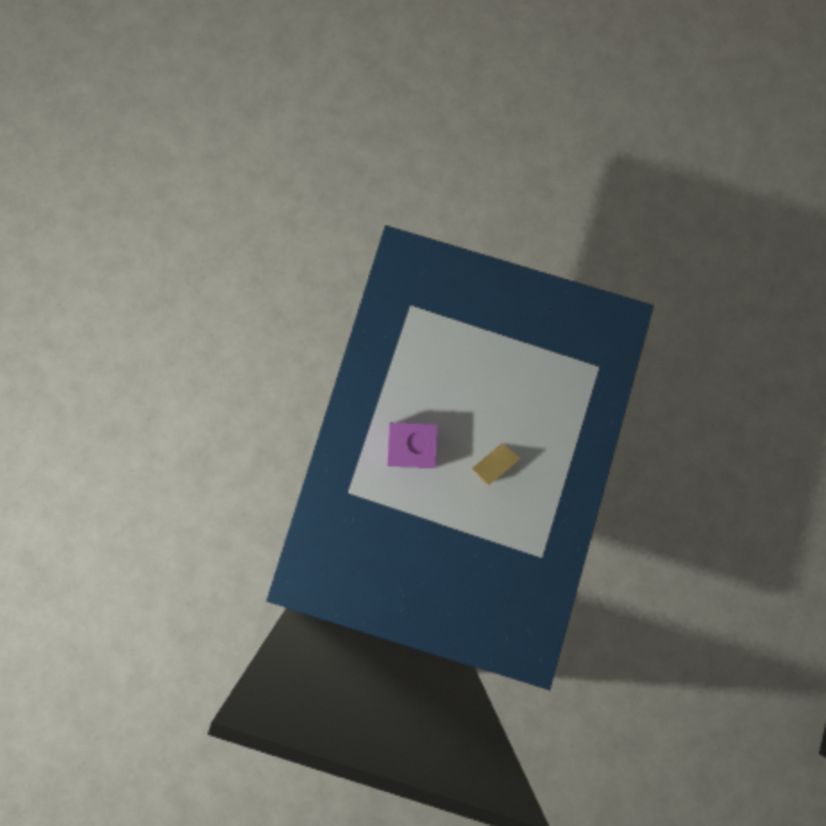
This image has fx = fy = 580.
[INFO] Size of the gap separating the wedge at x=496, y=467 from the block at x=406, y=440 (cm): 7.2 cm
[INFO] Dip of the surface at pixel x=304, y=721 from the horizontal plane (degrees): 90°
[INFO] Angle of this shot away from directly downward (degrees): 6°
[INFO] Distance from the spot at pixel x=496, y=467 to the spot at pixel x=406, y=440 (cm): 17.1 cm
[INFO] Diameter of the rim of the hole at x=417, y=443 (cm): 3.9 cm
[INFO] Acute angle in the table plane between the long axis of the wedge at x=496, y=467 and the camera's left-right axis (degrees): 40°
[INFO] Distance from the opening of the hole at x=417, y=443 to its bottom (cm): 0.7 cm
